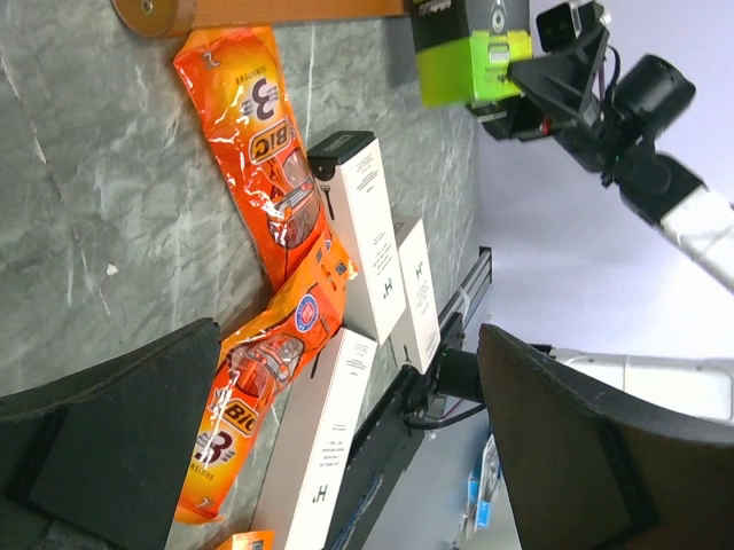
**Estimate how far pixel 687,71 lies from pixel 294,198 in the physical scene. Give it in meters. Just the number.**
0.587

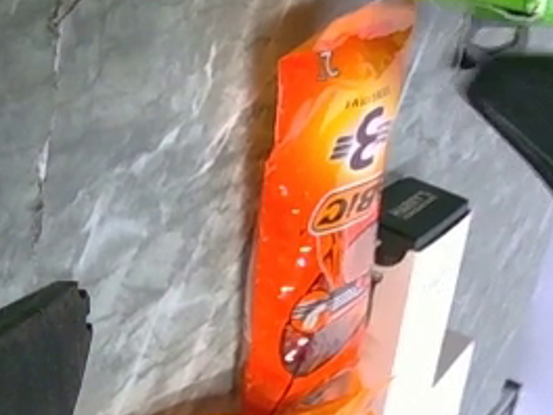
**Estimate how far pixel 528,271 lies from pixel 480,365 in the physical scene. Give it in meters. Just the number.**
0.098

